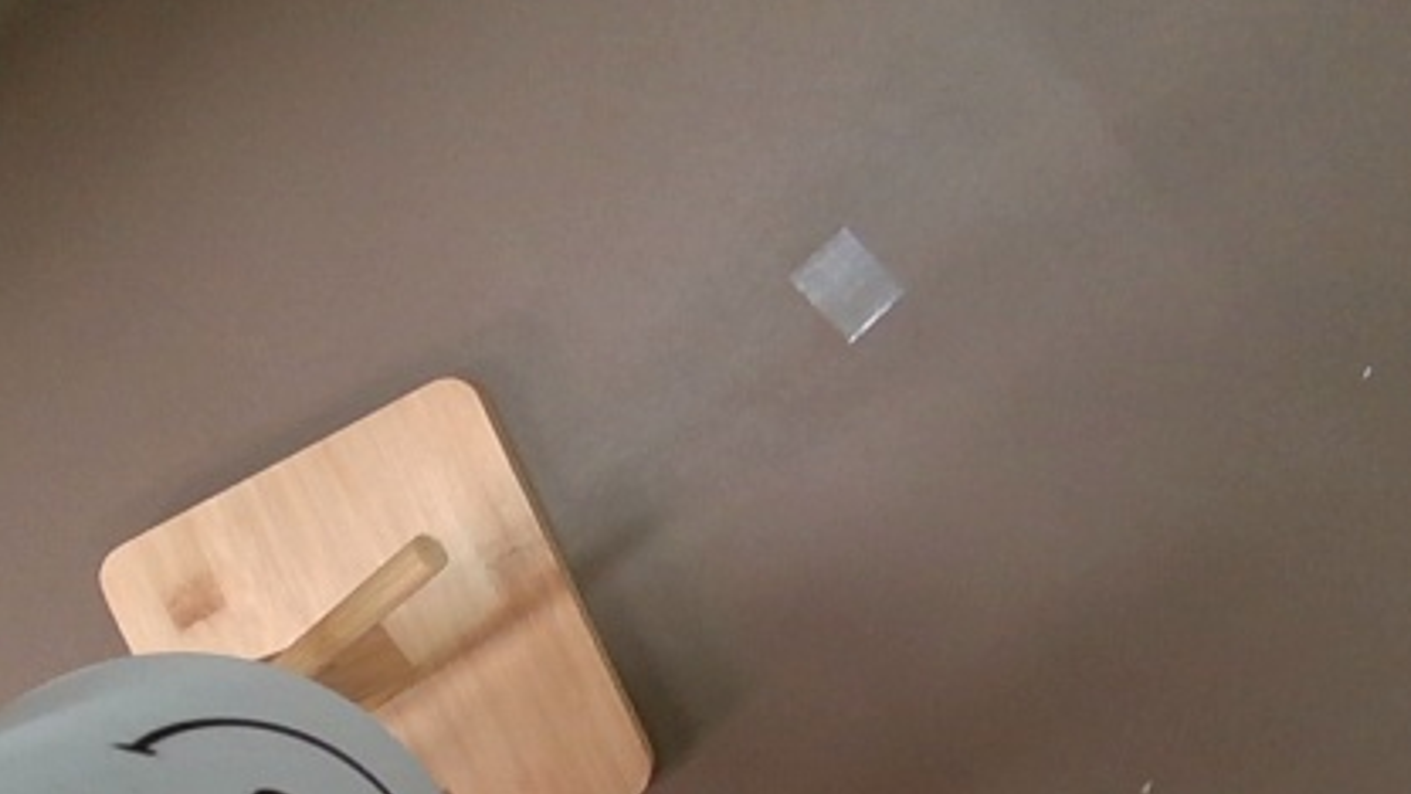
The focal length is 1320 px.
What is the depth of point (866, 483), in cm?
43.5
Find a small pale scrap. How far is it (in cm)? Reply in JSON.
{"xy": [853, 290], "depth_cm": 42.9}
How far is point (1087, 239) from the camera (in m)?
0.41
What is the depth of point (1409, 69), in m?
0.39
